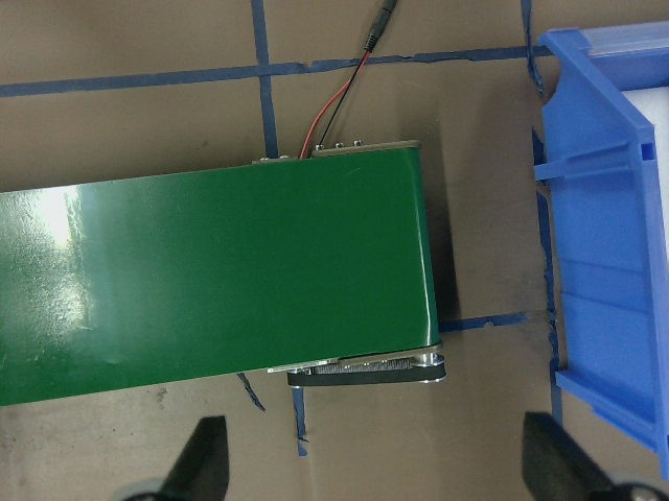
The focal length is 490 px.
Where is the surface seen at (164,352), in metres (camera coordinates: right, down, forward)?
(-0.125, 0.074, 0.353)

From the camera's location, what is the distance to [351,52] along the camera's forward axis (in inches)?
16.57

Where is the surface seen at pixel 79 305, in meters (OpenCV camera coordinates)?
(-0.184, 0.039, 0.347)

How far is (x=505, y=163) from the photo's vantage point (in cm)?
43.8

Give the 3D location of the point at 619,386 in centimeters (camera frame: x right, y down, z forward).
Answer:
(21.6, 10.4, 36.9)

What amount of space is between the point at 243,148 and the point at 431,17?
20.1 cm

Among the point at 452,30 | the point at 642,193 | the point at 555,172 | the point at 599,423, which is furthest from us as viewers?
the point at 599,423

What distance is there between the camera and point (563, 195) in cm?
41.6

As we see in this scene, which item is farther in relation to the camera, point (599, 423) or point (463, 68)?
point (599, 423)

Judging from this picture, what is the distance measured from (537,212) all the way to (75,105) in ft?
1.350

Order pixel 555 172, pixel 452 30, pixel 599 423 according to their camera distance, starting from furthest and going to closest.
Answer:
pixel 599 423 → pixel 452 30 → pixel 555 172

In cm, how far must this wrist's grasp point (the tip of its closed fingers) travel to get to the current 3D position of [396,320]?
20.8

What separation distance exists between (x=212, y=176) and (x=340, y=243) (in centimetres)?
10.4

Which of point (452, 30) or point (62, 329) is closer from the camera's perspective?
point (62, 329)

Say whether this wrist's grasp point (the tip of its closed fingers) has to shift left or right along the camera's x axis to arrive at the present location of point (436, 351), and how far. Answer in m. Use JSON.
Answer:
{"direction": "right", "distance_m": 0.063}

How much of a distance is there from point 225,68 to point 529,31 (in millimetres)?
271

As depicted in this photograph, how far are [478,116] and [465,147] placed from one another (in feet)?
0.098

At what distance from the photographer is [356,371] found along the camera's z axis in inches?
14.89

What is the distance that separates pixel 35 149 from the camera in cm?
40.3

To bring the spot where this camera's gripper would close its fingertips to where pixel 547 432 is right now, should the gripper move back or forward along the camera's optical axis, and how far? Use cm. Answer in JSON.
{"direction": "back", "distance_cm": 3.0}

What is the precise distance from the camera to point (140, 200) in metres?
0.346

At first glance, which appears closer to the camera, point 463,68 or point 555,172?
point 555,172

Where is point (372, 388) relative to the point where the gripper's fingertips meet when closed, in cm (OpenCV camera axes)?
(2.1, 6.8, 28.0)

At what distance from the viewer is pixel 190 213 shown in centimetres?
35.0

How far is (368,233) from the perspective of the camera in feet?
1.188

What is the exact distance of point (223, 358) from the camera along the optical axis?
356mm

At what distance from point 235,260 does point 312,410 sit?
16.8cm
